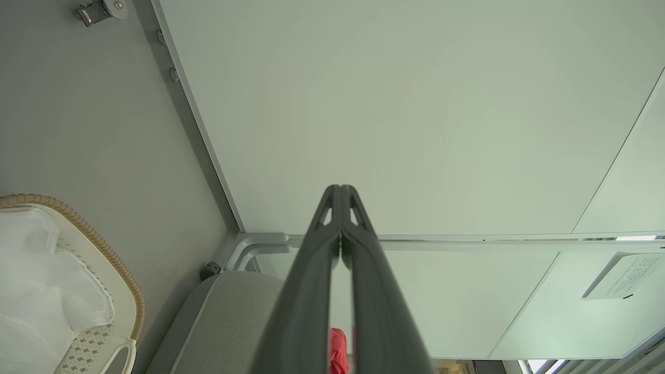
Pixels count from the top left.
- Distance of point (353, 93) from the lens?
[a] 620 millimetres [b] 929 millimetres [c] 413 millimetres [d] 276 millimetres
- a
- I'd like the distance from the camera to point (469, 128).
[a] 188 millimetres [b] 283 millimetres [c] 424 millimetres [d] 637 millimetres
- d
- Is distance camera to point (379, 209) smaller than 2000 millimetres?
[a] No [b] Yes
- b
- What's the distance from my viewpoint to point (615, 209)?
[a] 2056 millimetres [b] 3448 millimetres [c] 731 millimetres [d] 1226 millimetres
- c
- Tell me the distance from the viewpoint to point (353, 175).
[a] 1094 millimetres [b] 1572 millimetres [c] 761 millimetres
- c
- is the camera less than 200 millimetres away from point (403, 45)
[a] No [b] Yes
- a
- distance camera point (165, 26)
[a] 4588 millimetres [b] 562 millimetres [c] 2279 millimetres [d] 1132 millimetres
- b
